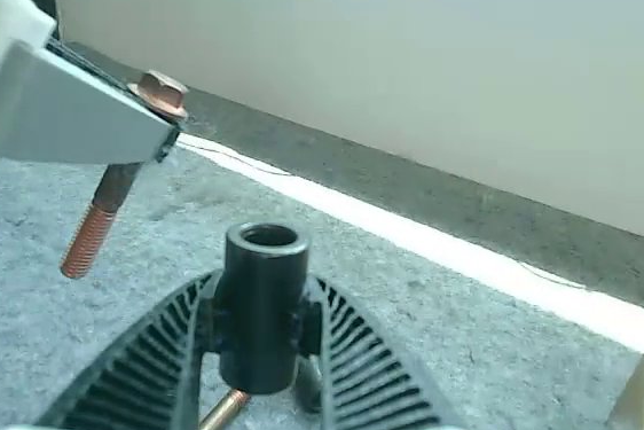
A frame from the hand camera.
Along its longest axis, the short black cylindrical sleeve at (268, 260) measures 1.5 inches.
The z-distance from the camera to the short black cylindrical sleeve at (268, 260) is 4.1 inches.
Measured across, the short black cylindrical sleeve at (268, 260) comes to 0.8 inches.
